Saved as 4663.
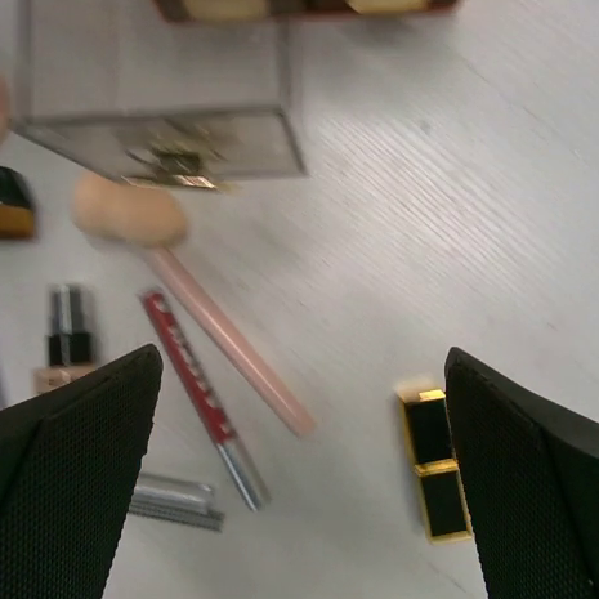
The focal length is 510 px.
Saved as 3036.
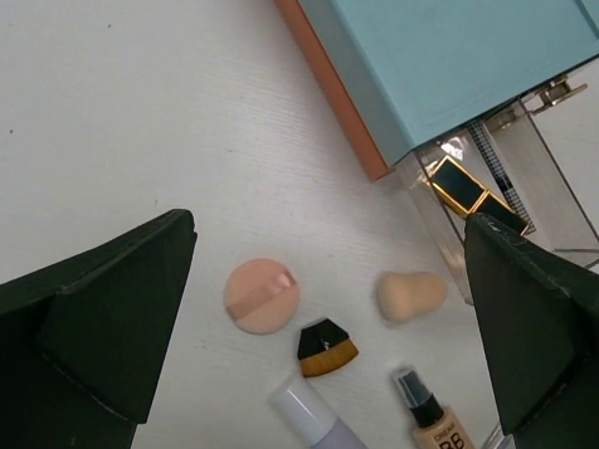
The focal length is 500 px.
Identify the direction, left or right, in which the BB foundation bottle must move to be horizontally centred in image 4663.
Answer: Right.
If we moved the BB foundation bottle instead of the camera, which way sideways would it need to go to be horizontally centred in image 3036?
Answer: Left.
